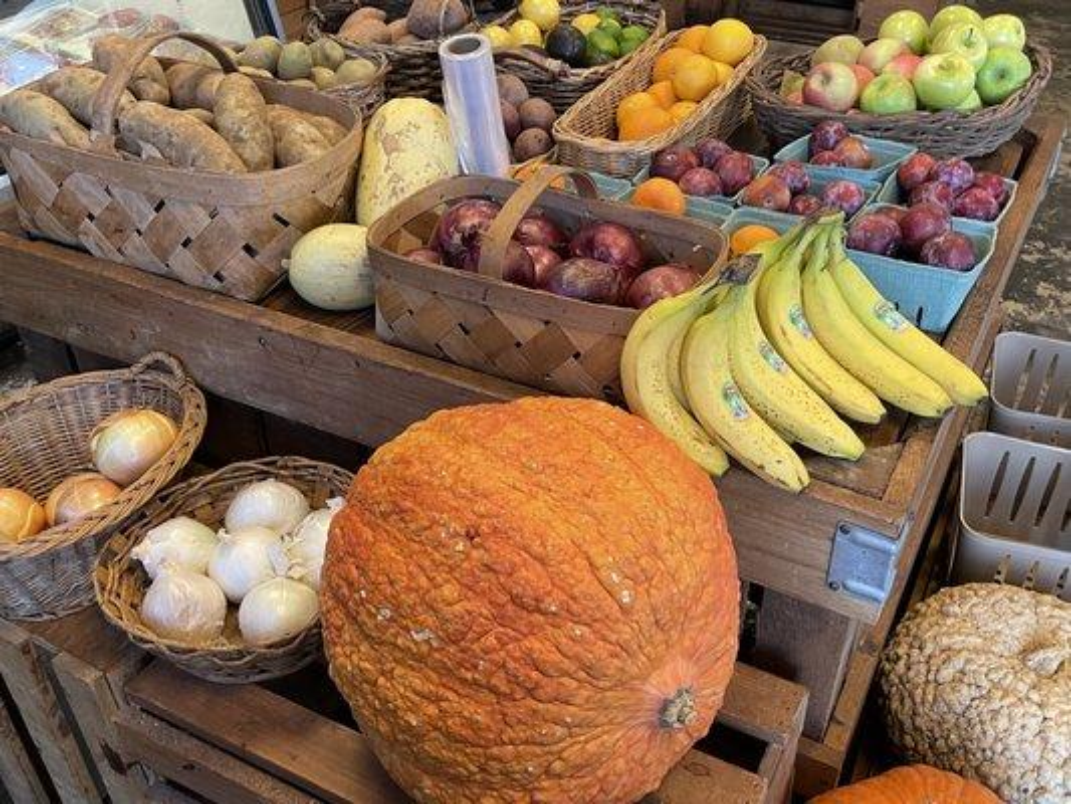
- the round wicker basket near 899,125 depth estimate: 1.85 m.
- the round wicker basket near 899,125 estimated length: 0.33 m.
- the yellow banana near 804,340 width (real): 0.04 m.
